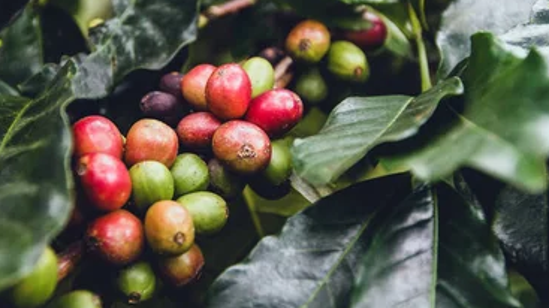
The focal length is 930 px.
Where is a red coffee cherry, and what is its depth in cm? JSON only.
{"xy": [105, 181], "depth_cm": 21.9}
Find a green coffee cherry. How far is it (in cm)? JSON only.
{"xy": [35, 283], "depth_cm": 20.2}
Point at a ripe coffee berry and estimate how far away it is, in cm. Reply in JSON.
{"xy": [241, 147], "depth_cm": 23.4}
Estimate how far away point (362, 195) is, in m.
0.247
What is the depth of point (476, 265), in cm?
22.4
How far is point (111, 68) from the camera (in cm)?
26.6
